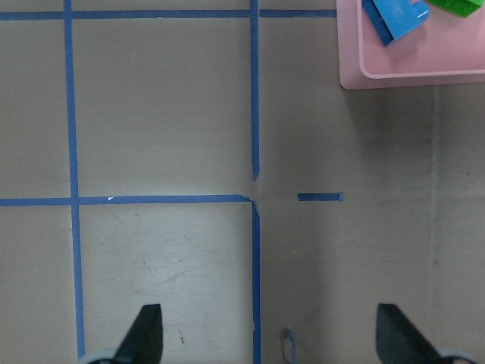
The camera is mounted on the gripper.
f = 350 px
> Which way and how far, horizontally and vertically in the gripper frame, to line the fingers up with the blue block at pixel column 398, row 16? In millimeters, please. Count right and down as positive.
[+172, -228]
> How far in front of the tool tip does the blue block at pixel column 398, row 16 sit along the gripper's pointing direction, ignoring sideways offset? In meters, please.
0.293
